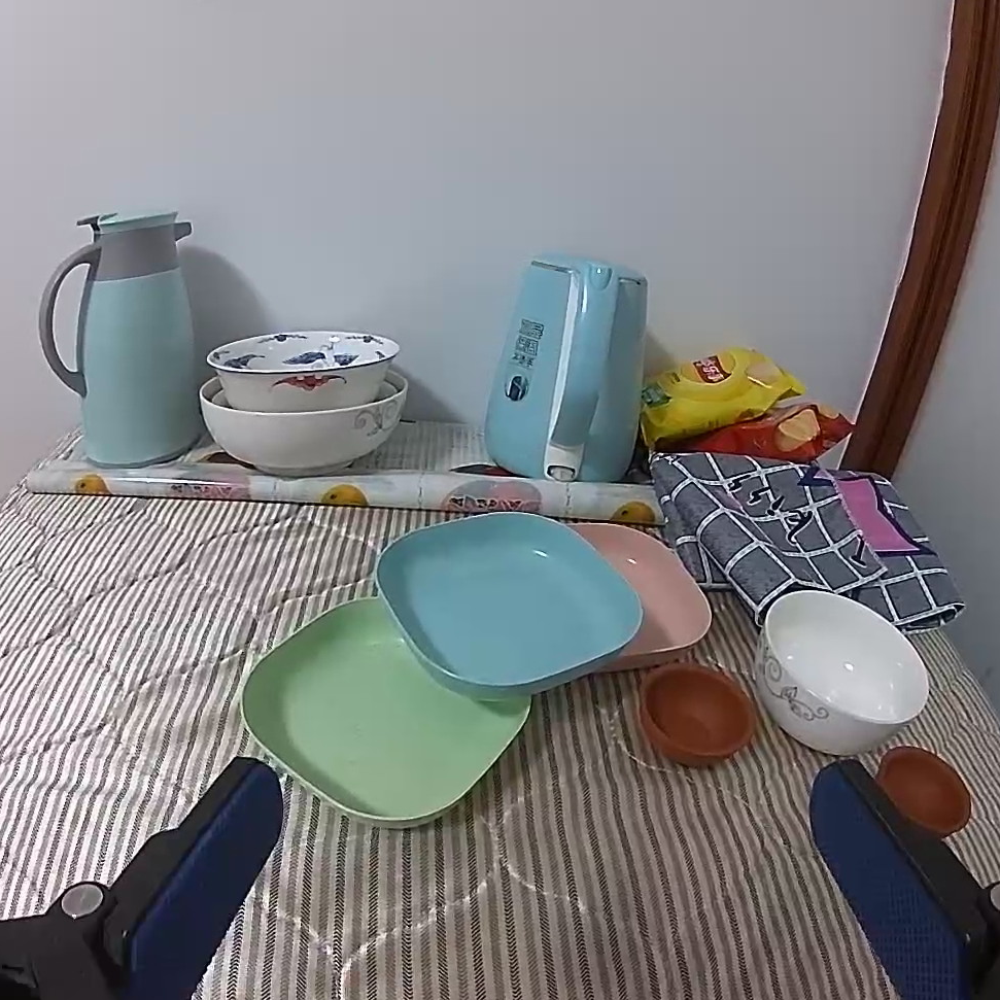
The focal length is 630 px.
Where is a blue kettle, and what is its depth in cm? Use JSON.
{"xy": [560, 417], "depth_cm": 49.9}
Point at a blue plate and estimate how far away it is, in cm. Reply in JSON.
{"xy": [504, 604], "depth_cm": 39.3}
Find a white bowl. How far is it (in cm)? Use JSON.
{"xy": [841, 678], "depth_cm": 40.8}
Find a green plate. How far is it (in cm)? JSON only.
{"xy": [343, 705], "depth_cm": 34.8}
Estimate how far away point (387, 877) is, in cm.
27.3
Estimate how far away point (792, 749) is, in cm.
38.0
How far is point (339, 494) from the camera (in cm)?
50.1
